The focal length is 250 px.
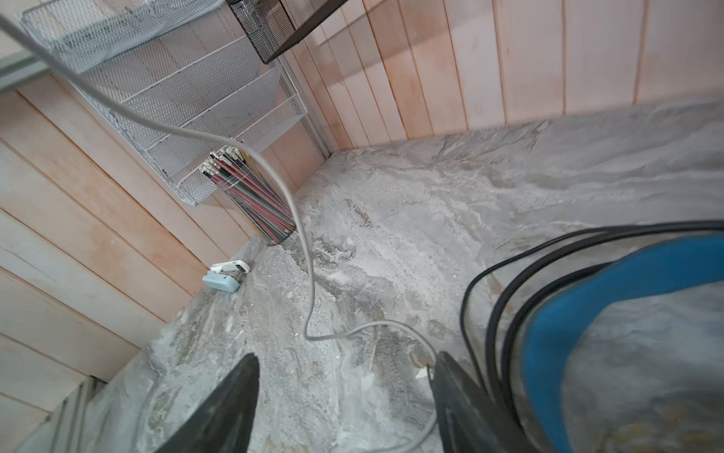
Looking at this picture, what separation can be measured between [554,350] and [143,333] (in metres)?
0.72

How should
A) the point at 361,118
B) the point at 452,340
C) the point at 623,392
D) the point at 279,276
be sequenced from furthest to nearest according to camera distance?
the point at 361,118 → the point at 279,276 → the point at 452,340 → the point at 623,392

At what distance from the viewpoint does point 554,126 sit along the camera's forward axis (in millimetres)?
341

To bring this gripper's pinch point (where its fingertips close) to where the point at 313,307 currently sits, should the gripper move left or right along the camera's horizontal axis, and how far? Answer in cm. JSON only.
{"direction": "left", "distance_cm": 3.9}

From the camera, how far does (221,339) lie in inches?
14.83

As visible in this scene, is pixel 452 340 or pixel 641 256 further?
pixel 452 340

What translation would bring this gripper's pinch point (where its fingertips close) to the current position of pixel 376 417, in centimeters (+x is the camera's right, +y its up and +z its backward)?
(2.7, -9.7, -11.0)

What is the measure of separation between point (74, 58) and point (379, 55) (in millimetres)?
507

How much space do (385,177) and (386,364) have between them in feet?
1.05

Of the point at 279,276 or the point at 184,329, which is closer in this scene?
the point at 279,276

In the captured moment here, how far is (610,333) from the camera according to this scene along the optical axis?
0.559 ft

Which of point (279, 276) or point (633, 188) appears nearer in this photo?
point (633, 188)

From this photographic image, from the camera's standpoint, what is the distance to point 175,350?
41.9 centimetres

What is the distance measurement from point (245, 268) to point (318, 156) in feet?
1.37

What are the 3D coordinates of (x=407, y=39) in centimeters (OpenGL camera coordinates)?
(11.4, 30.7, -45.5)

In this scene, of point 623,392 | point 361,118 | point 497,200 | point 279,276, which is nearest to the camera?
point 623,392

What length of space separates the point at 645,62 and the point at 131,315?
925 mm

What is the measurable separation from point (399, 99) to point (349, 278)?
15.39 inches

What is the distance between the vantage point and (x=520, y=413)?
159 mm

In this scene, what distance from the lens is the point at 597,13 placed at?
303 millimetres

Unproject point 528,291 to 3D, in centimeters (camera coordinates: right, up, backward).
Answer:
(15.6, -5.5, -21.4)

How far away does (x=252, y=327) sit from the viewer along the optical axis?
1.184ft

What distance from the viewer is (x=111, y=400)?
407 millimetres

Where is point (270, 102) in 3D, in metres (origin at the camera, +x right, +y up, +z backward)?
(-0.179, 0.270, -0.613)

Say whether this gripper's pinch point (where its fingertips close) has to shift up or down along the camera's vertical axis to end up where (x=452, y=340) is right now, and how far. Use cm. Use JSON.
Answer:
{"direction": "down", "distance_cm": 4.5}

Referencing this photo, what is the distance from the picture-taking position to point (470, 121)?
1.553 feet

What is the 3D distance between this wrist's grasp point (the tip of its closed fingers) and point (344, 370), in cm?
17.4
